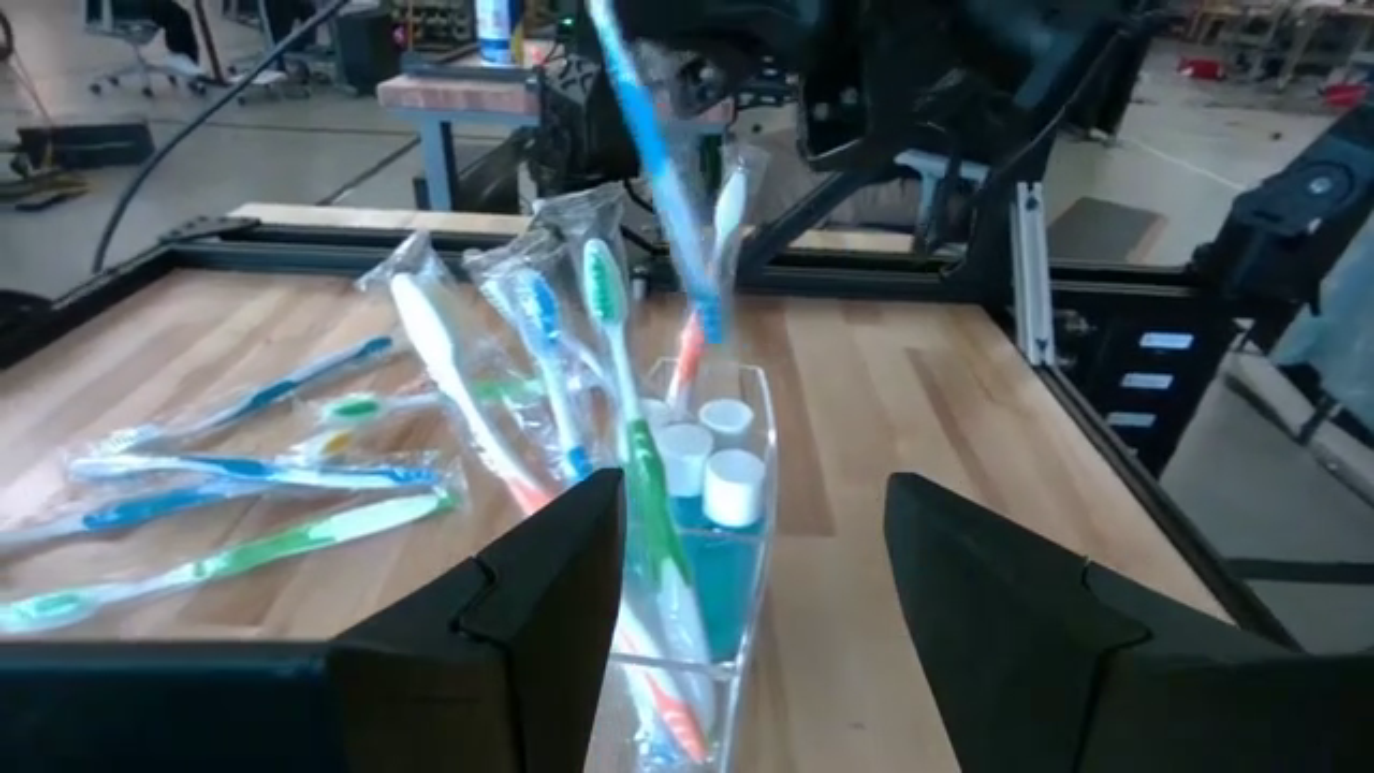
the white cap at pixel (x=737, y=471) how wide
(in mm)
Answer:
That'd be about 21 mm.
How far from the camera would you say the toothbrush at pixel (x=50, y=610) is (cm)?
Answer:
About 30.1 cm.
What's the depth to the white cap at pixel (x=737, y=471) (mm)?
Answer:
It's roughly 256 mm from the lens.
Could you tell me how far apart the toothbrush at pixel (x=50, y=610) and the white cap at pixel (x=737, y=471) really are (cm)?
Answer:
It comes to 30.8 cm.
